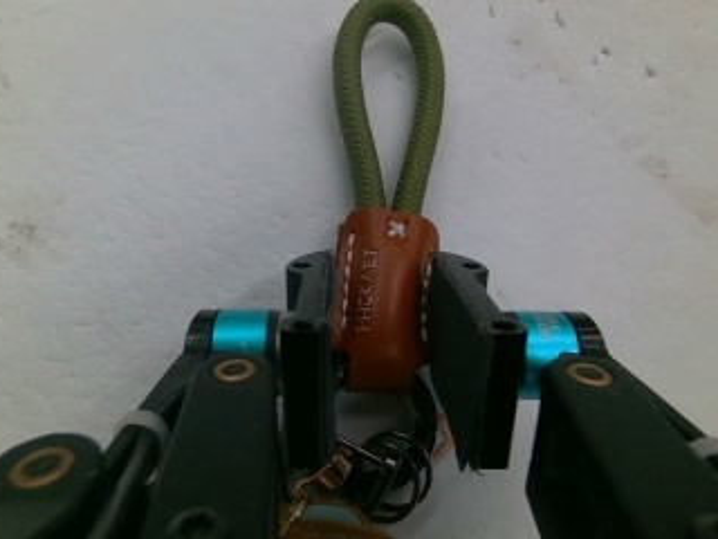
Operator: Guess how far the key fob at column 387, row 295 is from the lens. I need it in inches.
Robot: Approximately 3.6 inches.
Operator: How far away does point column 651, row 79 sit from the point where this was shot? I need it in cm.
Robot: Point column 651, row 79 sits about 14.6 centimetres away.
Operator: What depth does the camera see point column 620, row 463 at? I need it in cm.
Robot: Depth: 5.5 centimetres.
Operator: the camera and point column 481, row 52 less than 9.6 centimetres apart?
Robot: no
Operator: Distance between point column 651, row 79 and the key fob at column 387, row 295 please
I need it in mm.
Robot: ~114 millimetres
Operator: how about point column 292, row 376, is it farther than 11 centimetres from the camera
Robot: no
